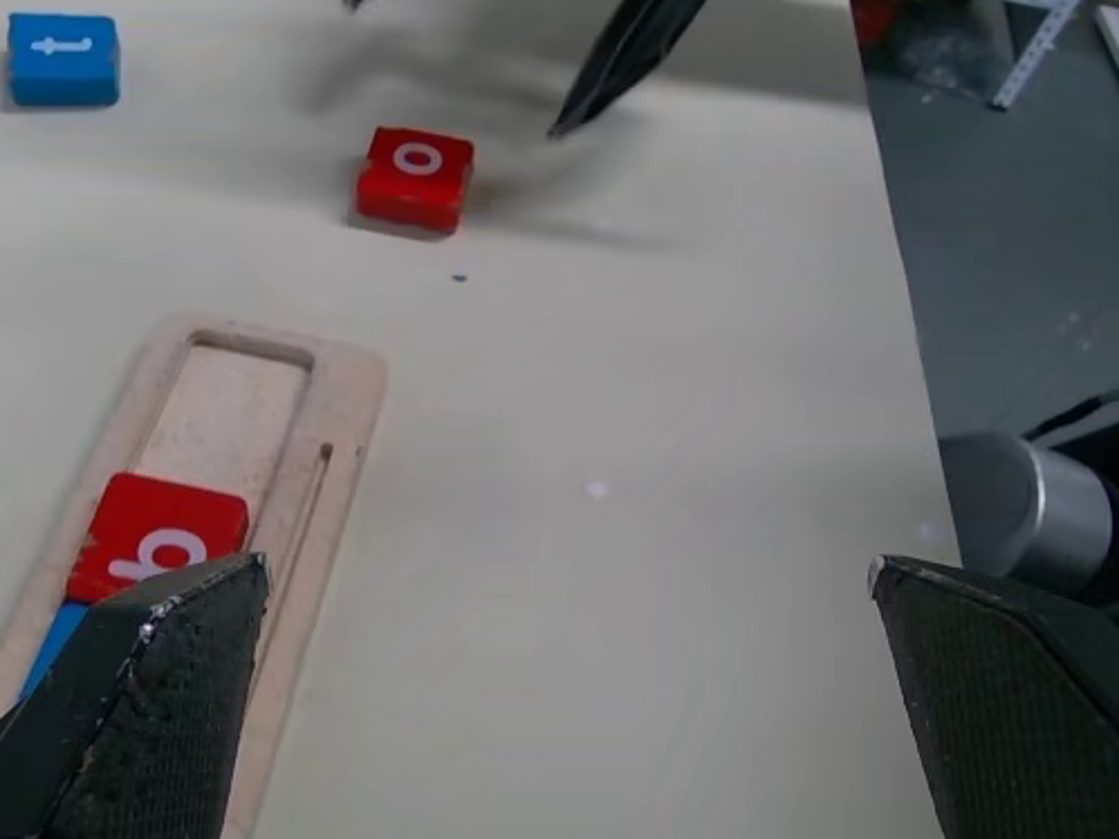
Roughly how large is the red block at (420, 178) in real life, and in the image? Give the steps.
Real size ≈ 2.9 cm
Edge pixels: (363, 166), (464, 188)
Size in the image = √((464 - 363)² + (188 - 166)²) = 103 px
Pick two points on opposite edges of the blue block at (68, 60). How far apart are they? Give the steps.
Real size ≈ 2.9 cm
Edge pixels: (10, 60), (117, 60)
Size in the image = 117 - 10 = 107 px
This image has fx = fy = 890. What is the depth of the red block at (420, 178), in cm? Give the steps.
Distance = focal length × real size / size in the image = 890 × 2.9 / 103 = 25.1 cm
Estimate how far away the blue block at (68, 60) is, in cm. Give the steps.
Distance = focal length × real size / size in the image = 890 × 2.9 / 107 = 24.1 cm
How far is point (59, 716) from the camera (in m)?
0.065
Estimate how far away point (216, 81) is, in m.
0.267
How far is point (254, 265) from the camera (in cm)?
23.5
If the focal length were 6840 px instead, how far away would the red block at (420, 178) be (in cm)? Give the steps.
Distance = focal length × real size / size in the image = 6840 × 2.9 / 103 = 192.6 cm
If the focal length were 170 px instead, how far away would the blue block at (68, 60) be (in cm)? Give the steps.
Distance = focal length × real size / size in the image = 170 × 2.9 / 107 = 4.6 cm
